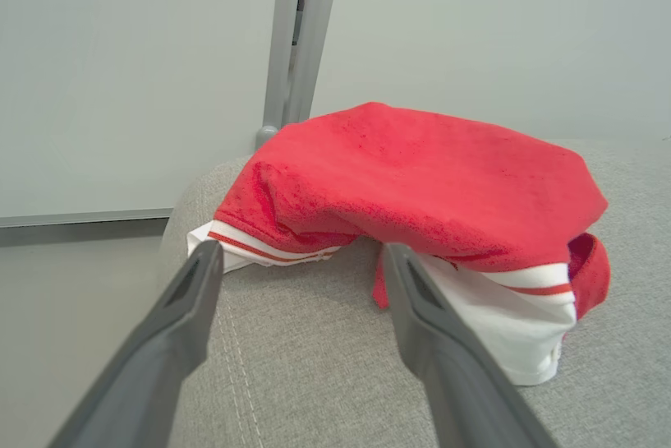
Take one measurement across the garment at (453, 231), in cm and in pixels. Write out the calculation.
Actual size ≈ 20.9 cm
Edge pixels: (255, 154), (606, 291)
Size in the image = √((606 − 255)² + (291 − 154)²) = 377 px
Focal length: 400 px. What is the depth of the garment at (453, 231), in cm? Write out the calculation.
Depth = focal length × actual size ÷ size in the image = 400 × 20.9 ÷ 377 = 22.2 cm
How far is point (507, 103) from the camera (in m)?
0.744
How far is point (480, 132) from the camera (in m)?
0.268
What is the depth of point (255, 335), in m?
0.238
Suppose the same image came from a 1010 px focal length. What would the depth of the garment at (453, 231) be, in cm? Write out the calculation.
Depth = focal length × actual size ÷ size in the image = 1010 × 20.9 ÷ 377 = 56.0 cm
